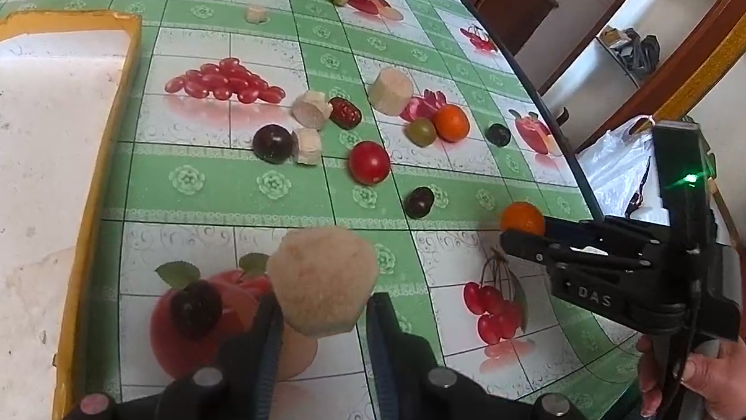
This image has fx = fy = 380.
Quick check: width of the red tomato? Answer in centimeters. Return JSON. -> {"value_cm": 3}
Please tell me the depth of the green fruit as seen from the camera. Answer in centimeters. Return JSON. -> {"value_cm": 31}
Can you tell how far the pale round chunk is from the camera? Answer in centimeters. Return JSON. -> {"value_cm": 11}
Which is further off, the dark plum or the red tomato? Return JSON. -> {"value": "red tomato"}
